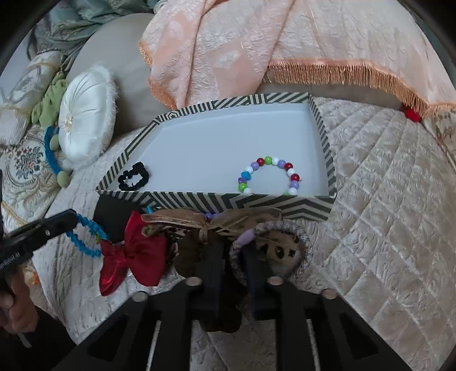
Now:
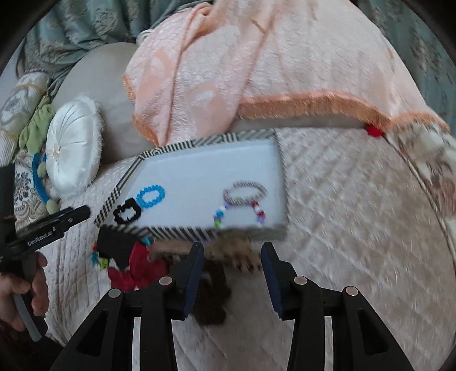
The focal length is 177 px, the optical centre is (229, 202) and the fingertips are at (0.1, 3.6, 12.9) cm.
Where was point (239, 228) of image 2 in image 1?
[267, 194]
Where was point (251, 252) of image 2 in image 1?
[282, 230]
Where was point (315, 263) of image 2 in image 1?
[361, 256]
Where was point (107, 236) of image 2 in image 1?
[106, 204]
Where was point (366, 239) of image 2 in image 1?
[415, 230]
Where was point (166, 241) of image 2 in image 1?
[171, 211]
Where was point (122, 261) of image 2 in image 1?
[117, 233]
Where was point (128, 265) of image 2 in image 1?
[123, 239]
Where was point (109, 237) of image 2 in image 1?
[108, 205]
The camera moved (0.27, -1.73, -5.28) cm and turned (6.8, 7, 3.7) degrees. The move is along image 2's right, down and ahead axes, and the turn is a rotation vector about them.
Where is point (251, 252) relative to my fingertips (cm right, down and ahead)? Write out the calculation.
Same point in image 1: (282, 230)
Lens distortion: too large to triangulate
Depth: about 17.3 cm
Right of the camera = (x - centre x) * depth / focal length = (251 - 229) * 17.3 / 177 = 2.2 cm
Down from the camera = (y - centre y) * depth / focal length = (252 - 202) * 17.3 / 177 = 4.9 cm
From the fingertips = (right, down, depth) - fingertips = (2.2, 4.9, 17.3) - (0.1, 3.6, 12.9) = (2.1, 1.3, 4.4) cm
Between the fingers? no
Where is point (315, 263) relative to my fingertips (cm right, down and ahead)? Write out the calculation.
Same point in image 1: (361, 256)
Lens distortion: too large to triangulate
Depth: about 17.1 cm
Right of the camera: about 9.6 cm
Down from the camera: about 6.8 cm
From the fingertips = (right, down, depth) - fingertips = (9.6, 6.8, 17.1) - (0.1, 3.6, 12.9) = (9.5, 3.2, 4.2) cm
Between the fingers? no
